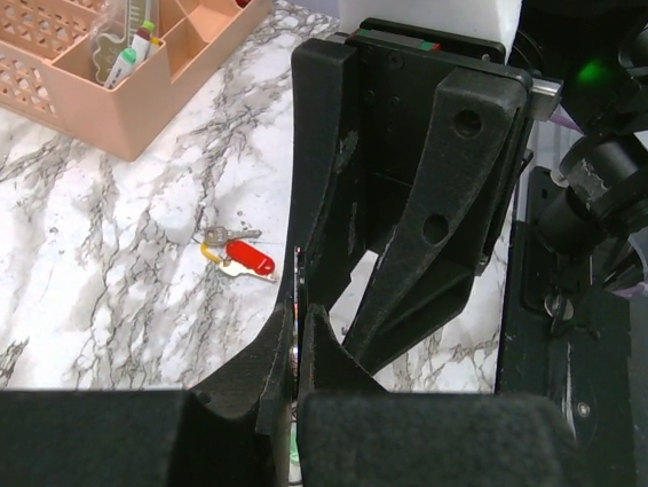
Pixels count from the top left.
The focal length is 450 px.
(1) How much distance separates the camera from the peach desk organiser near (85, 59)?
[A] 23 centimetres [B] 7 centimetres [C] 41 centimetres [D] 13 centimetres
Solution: C
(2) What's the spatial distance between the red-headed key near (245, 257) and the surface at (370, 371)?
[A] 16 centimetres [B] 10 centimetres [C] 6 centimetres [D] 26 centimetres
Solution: D
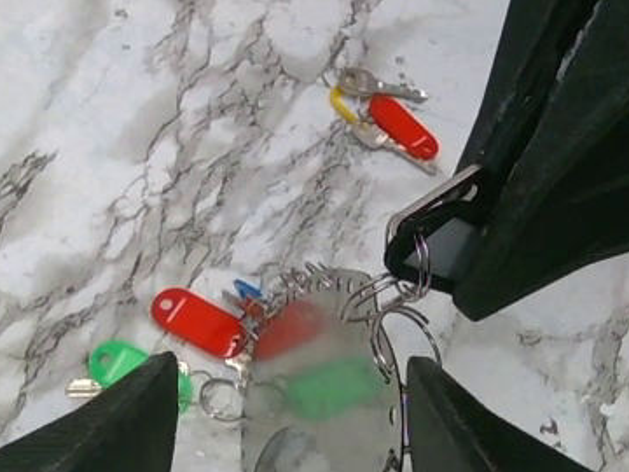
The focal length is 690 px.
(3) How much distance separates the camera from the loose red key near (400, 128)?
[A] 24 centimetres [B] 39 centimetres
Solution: B
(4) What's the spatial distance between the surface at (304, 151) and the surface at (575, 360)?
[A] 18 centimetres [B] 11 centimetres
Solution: A
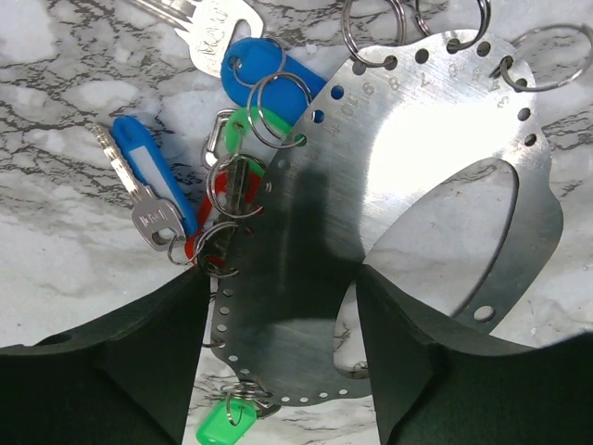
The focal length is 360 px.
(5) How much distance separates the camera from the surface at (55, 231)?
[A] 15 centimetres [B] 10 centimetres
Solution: A
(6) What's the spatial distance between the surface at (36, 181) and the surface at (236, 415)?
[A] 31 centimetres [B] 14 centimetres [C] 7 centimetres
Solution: B
